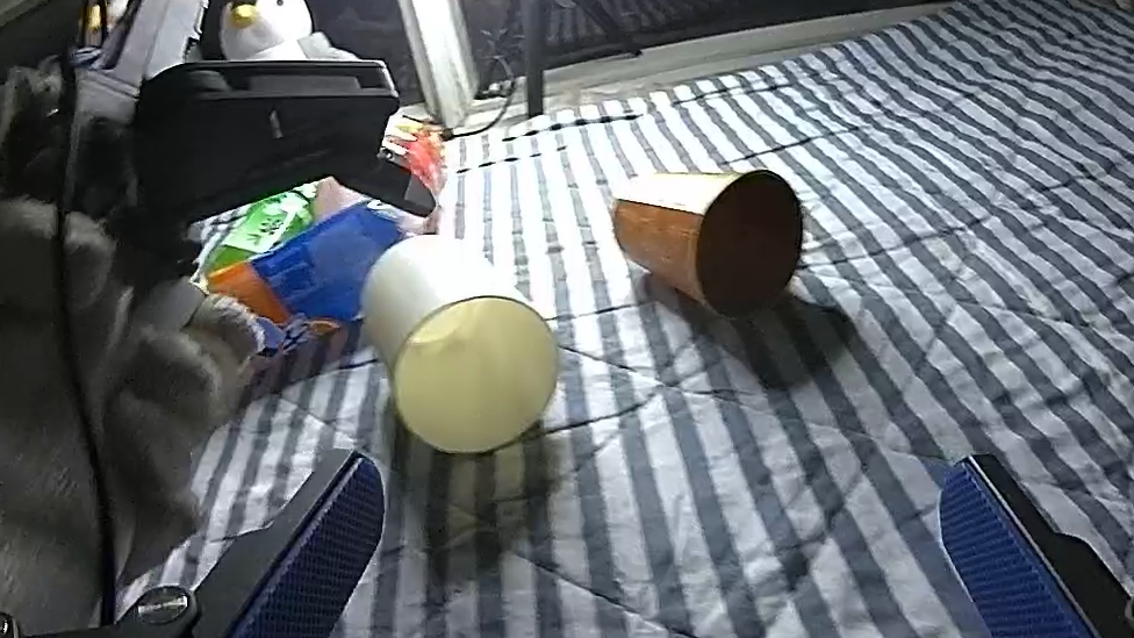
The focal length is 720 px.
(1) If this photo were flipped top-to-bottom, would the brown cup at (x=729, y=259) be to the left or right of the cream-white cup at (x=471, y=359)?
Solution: right
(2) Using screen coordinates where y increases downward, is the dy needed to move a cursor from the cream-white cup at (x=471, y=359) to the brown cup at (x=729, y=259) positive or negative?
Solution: negative
